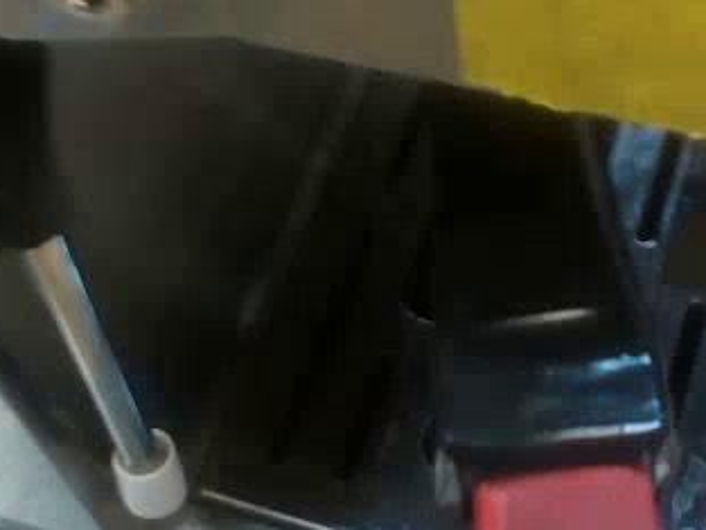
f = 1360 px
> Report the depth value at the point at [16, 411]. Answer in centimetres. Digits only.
24.4
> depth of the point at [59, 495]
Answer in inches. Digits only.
10.4
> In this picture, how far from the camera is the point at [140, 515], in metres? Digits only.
0.263
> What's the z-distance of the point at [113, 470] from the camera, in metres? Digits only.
0.259
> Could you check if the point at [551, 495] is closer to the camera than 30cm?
yes
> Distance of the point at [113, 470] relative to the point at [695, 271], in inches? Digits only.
4.7
